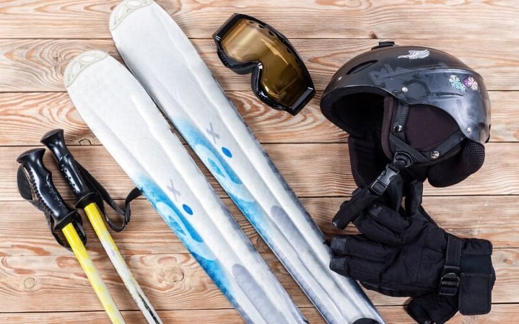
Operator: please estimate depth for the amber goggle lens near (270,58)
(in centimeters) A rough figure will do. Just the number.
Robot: 103
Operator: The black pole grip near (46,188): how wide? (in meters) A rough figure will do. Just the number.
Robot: 0.03
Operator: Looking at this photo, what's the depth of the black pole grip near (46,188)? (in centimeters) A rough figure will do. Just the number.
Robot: 100
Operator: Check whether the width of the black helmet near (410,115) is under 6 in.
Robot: no
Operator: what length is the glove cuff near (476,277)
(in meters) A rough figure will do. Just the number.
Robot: 0.12
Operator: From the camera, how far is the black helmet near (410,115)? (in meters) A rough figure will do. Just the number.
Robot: 0.96
